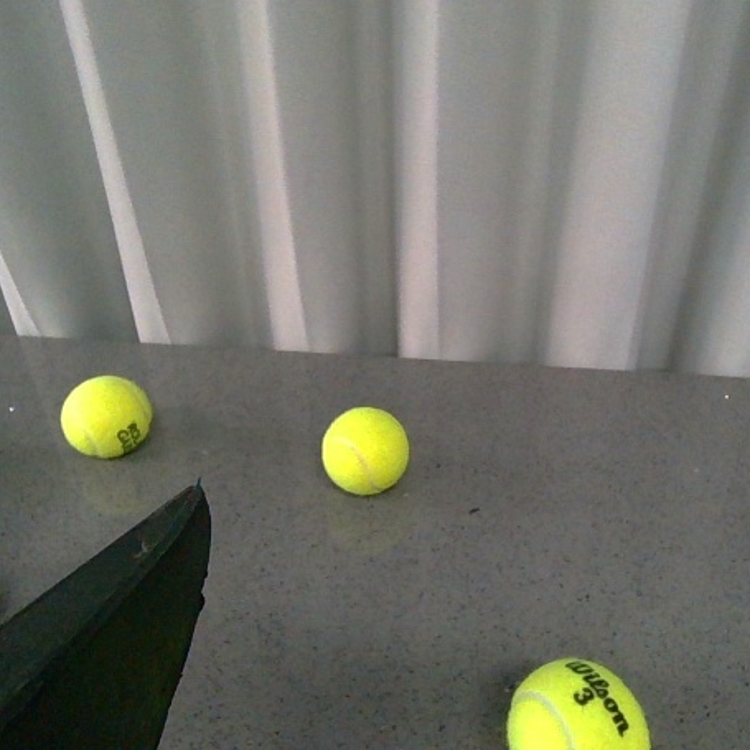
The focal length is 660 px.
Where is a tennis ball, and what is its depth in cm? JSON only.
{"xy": [571, 704], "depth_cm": 30.4}
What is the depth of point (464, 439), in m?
0.592
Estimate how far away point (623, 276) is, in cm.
64.9
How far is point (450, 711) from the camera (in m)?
0.366
